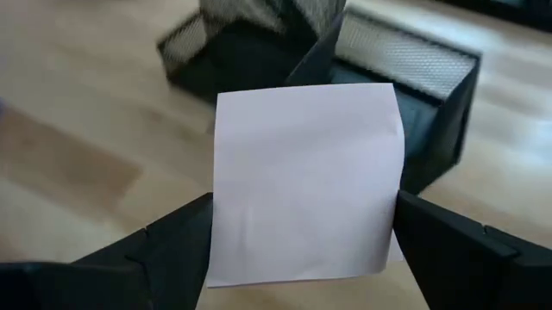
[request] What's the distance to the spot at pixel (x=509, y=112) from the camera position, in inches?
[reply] 9.5
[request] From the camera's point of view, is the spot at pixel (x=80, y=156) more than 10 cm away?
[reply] Yes
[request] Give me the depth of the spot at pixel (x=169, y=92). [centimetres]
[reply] 22.8
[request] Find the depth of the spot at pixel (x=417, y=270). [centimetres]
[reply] 8.8
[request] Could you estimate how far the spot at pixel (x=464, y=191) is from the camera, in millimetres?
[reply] 196
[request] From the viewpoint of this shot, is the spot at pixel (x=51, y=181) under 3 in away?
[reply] No
